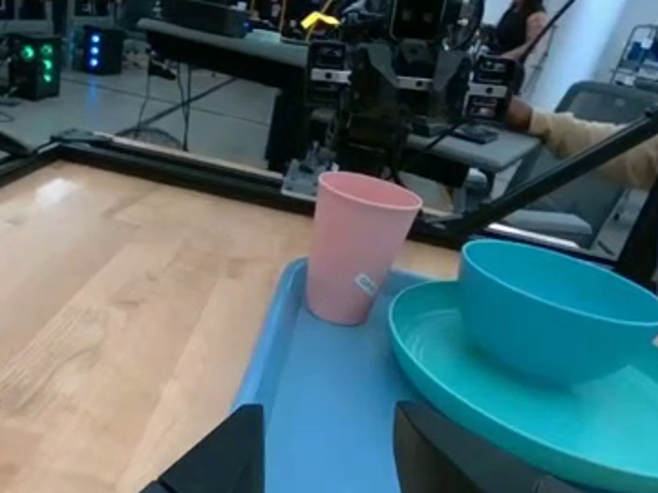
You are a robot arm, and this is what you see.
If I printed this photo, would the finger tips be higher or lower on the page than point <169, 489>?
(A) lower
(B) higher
(B)
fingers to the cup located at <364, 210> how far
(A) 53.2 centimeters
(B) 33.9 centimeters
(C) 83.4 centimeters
(B)
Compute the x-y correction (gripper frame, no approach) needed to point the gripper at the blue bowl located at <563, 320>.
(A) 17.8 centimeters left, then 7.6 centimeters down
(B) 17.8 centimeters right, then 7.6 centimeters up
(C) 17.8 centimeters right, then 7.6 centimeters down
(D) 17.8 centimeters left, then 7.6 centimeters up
(C)
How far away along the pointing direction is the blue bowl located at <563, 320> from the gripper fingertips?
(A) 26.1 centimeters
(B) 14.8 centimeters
(A)
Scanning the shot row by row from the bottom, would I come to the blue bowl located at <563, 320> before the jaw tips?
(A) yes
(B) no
(B)
